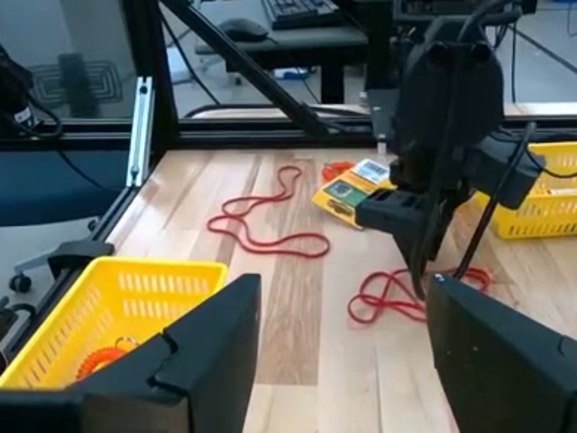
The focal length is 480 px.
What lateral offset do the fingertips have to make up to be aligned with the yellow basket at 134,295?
Should be 14.4 cm to the left.

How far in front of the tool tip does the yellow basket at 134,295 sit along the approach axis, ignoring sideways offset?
I'd say 24.8 cm.

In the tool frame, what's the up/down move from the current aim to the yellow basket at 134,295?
That's 14.8 cm down, gripper frame.

